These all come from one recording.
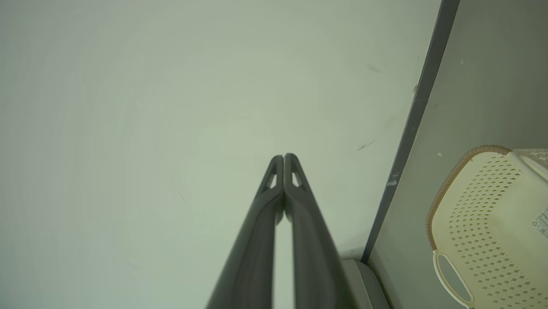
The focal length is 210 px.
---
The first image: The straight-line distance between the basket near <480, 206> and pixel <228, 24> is 25 inches.
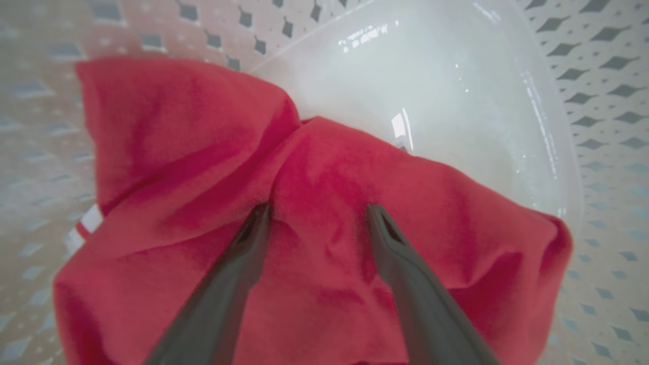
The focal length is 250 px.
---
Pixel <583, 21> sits 5 inches from the camera.
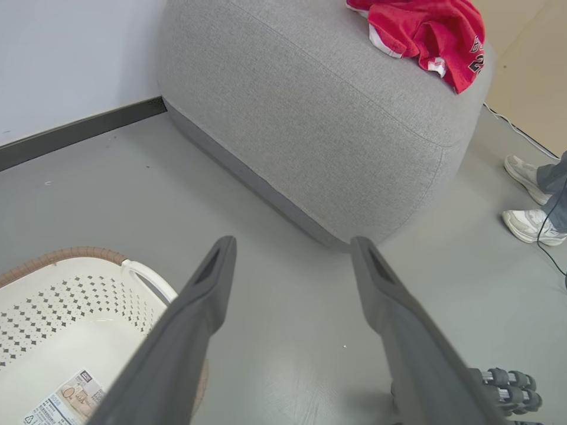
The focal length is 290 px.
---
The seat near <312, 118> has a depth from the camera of 16 inches.
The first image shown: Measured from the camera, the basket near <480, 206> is 17 inches away.
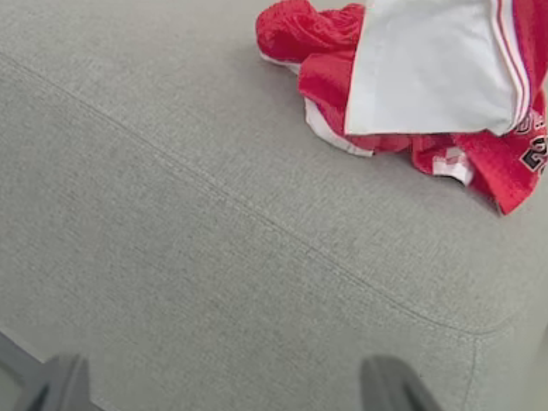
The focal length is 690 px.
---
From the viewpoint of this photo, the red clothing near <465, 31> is 16 inches away.
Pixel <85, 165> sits 19 inches from the camera.
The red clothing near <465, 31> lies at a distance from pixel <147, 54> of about 9 inches.
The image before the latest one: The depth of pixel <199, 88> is 19 inches.
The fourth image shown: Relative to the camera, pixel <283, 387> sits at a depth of 18 inches.
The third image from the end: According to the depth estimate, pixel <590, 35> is 6 inches from the camera.
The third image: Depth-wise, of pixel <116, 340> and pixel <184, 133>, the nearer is pixel <116, 340>.
